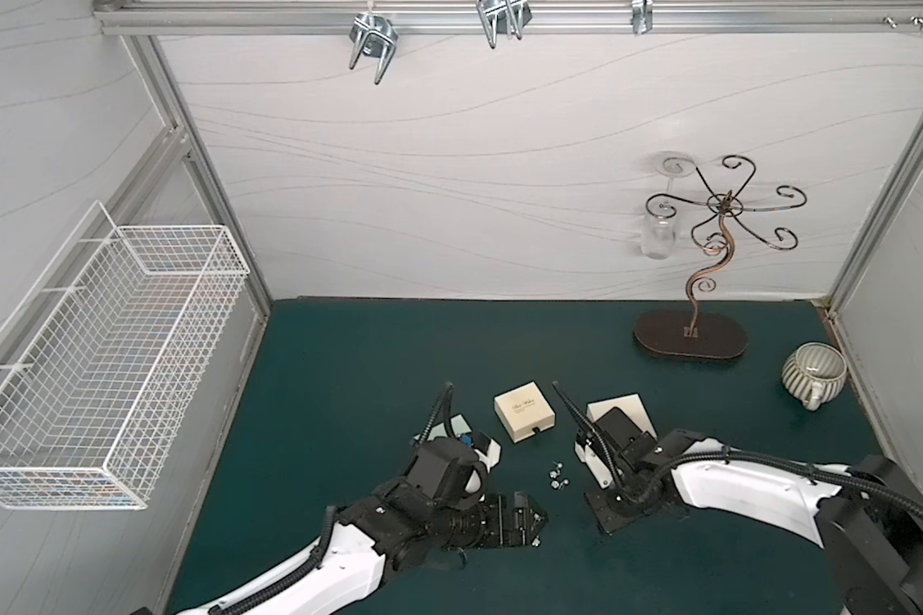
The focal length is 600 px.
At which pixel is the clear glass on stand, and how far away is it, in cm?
(658, 235), 106.1 cm
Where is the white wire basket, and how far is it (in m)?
(147, 315), 0.772 m
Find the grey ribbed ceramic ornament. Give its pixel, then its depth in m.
(816, 372), 1.110 m
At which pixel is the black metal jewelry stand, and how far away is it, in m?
(690, 333), 1.169 m
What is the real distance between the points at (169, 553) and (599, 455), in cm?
65.9
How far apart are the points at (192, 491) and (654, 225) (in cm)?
90.6
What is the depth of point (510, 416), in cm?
102.3
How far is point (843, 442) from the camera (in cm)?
104.9
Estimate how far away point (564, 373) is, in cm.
110.6
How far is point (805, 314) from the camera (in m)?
1.248
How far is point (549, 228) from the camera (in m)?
1.187
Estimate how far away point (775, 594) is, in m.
0.865
